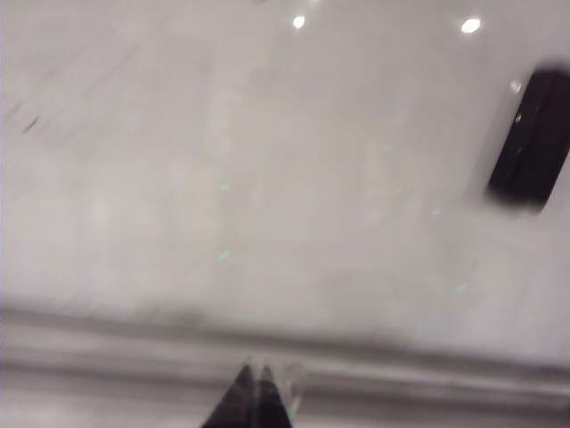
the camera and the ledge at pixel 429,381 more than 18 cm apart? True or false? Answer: true
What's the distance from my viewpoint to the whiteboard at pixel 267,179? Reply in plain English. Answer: The whiteboard at pixel 267,179 sits 37.9 cm from the camera.
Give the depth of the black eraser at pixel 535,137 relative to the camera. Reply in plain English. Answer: The black eraser at pixel 535,137 sits 38.4 cm from the camera.
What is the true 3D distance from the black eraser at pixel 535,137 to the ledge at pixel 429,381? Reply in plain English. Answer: The estimated distance from the ledge at pixel 429,381 to the black eraser at pixel 535,137 is 26.7 cm.
